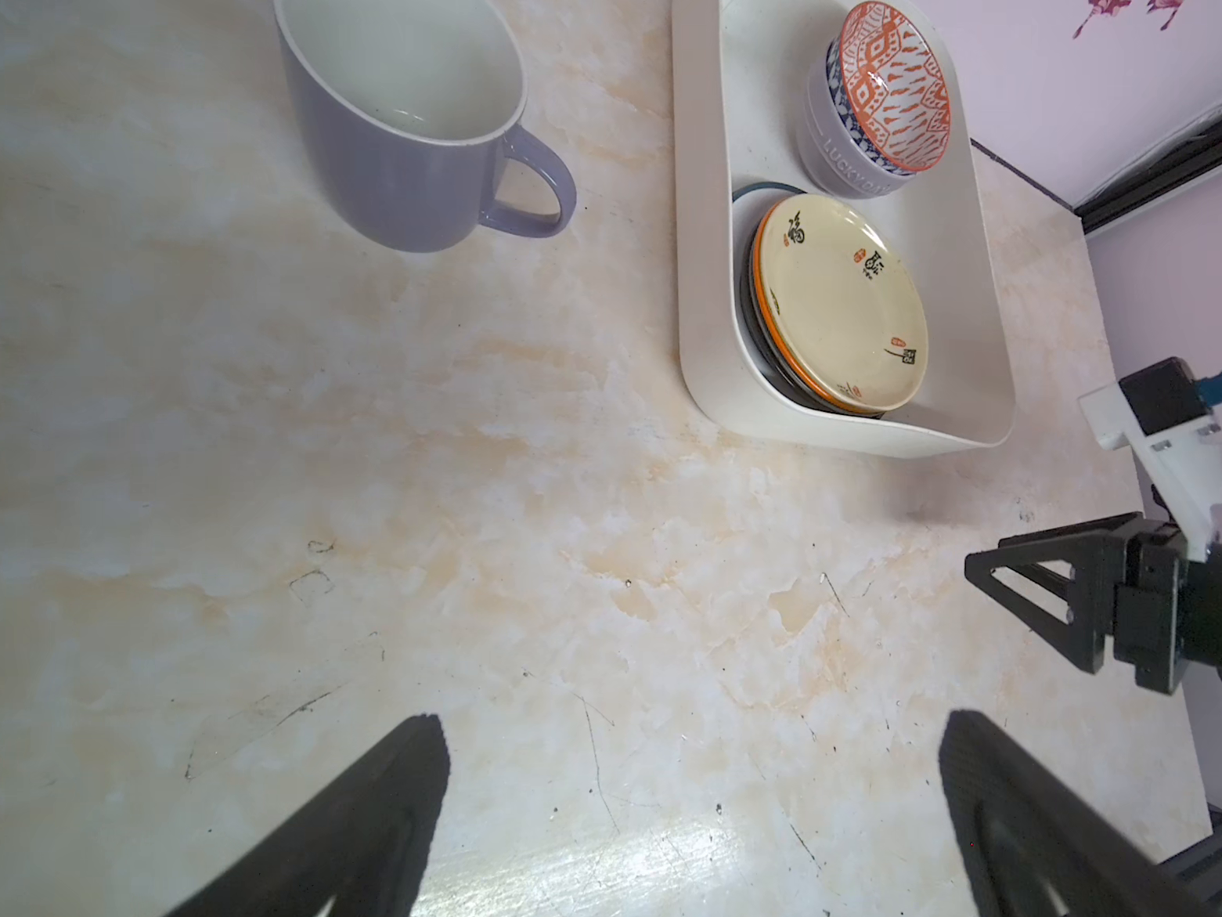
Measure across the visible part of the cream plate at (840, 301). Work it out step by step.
Actual span: about 15.4 cm
Edges: (777, 203), (899, 405)
Span in the image = sqrt((899 - 777)^2 + (405 - 203)^2) = 236 px
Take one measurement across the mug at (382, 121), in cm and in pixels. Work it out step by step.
Actual span: about 8.9 cm
Edges: (300, 132), (524, 104)
Span in the image = sqrt((524 - 300)^2 + (132 - 104)^2) = 226 px
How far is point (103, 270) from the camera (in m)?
0.209
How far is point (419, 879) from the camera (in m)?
0.092
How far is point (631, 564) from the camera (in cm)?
29.3
